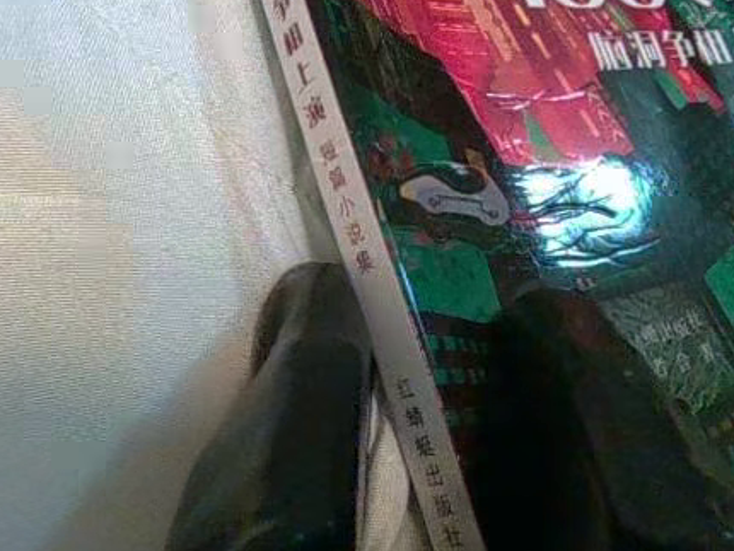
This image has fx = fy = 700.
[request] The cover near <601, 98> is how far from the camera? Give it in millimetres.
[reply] around 119mm
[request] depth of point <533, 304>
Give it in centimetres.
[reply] around 8.9cm
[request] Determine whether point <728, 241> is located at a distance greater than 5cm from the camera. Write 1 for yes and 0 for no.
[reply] 1
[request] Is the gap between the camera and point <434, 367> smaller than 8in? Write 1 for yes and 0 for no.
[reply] 1
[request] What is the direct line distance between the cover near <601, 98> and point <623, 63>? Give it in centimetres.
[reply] around 1.1cm
